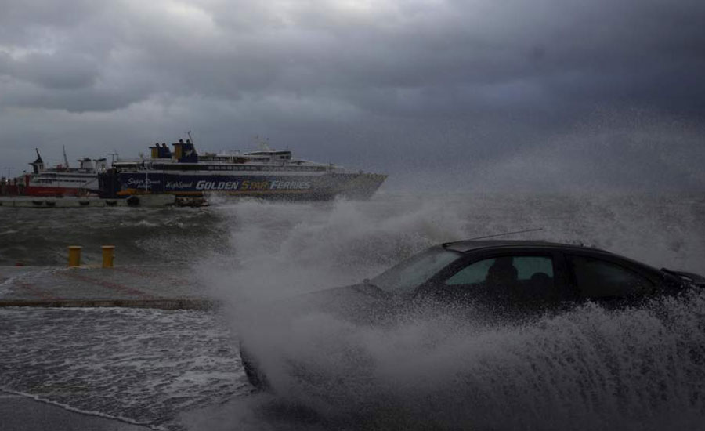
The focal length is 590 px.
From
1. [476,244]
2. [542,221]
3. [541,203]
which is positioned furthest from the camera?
[541,203]

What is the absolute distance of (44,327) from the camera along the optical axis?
7480 mm

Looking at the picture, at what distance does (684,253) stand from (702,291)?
46.1 ft

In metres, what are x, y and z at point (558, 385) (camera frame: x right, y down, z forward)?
(1.47, 1.21, 4.22)

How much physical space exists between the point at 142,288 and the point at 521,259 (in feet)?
24.2

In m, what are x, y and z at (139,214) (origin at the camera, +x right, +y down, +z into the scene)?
(-16.85, -0.09, 46.75)

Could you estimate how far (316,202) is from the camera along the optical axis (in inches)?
2694

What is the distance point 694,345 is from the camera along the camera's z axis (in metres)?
4.45

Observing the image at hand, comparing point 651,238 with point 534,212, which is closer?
point 651,238

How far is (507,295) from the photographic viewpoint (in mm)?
4707

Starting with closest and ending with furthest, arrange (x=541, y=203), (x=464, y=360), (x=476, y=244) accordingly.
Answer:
(x=464, y=360), (x=476, y=244), (x=541, y=203)

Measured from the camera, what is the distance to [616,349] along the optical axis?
433 centimetres

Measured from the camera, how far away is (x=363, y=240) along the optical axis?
18.3 metres

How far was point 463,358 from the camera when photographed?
4.26 meters

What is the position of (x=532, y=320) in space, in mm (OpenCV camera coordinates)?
(1372, 798, 4520)

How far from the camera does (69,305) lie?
350 inches

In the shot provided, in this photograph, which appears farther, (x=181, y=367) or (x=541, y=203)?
(x=541, y=203)

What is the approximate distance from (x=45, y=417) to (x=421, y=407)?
2.79m

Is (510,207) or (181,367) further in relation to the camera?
(510,207)

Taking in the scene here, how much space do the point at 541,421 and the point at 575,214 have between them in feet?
98.7

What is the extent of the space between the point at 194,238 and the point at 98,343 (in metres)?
24.4

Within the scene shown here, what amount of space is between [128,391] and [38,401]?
68cm

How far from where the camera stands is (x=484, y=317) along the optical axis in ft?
14.9
